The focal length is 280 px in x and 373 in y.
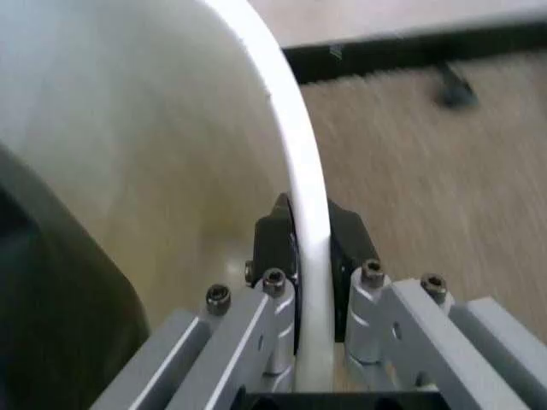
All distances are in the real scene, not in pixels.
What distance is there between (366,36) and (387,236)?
0.637 feet

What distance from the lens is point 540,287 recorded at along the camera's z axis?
295 millimetres

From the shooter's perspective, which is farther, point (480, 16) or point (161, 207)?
point (480, 16)

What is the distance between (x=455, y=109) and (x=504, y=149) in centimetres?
6.8

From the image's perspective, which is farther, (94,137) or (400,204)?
(400,204)

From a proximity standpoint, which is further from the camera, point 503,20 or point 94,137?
point 503,20

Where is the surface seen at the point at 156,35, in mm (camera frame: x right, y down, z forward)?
(-63, -74, 156)

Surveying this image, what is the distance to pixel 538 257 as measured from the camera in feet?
0.99

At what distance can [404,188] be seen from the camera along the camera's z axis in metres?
0.35

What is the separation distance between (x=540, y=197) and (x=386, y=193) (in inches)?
6.84

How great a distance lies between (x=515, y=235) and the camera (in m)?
0.31

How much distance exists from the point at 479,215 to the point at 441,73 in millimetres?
159

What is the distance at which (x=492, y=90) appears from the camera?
366mm

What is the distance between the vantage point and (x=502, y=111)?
1.167 feet

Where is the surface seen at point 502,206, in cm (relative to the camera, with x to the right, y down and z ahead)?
(27.8, -0.2, 32.4)

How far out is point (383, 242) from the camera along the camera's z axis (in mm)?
335

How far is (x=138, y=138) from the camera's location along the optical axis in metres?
0.20
